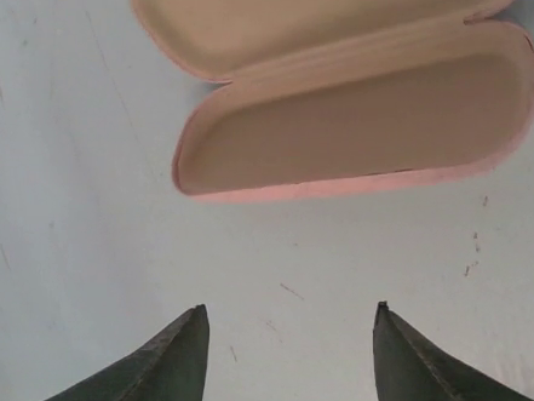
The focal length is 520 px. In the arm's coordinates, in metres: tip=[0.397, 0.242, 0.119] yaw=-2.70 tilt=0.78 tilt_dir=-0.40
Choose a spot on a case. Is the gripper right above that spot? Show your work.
Case: pixel (378, 98)
Spot straight below the gripper: (420, 236)
Offset right in the image ~ -0.021 m
Offset up in the image ~ 0.058 m
Image right, in the arm's axes = (cos(yaw), sin(yaw)) = (cos(-2.70), sin(-2.70)) = (-0.904, -0.427)
Image up, in the arm's axes = (-sin(yaw), cos(yaw)) = (0.427, -0.904)
Move = offset right * image right + offset up * image up = -0.021 * (-0.904, -0.427) + 0.058 * (0.427, -0.904) = (0.044, -0.043) m
Target = tip + move = (0.397, 0.242) + (0.044, -0.043) = (0.441, 0.199) m
Length of the move = sqrt(0.044**2 + (-0.043)**2) = 0.062 m
Lined up (within 0.02 m)? 0.062 >= 0.02, so no
